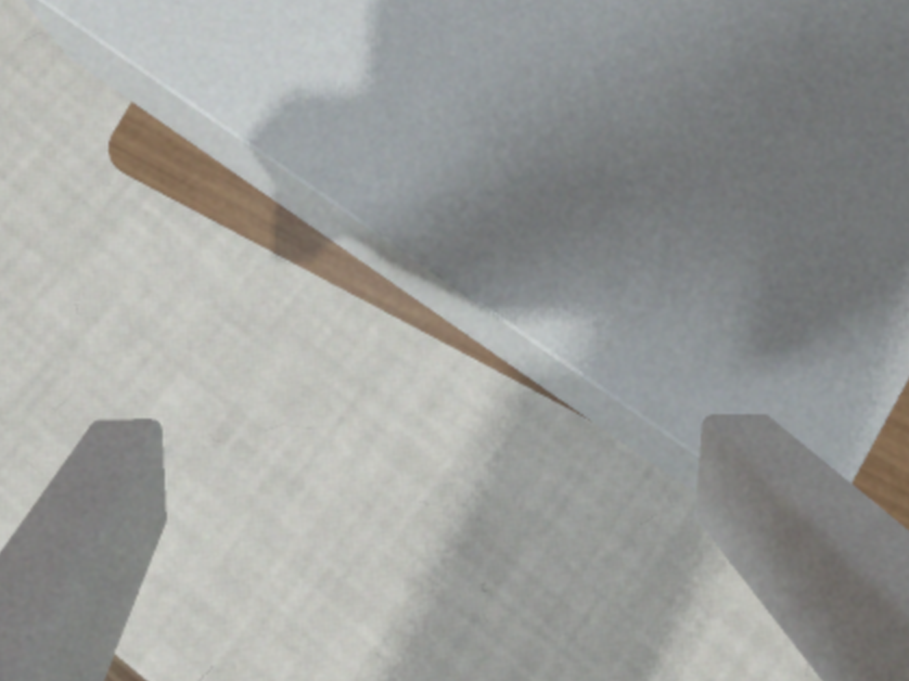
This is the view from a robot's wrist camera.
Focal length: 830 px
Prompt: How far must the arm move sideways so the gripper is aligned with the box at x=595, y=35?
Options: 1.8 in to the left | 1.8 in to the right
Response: 1.8 in to the right

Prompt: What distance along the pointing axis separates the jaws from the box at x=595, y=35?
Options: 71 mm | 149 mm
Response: 71 mm

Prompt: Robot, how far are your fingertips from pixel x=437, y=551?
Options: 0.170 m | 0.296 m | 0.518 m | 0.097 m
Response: 0.097 m

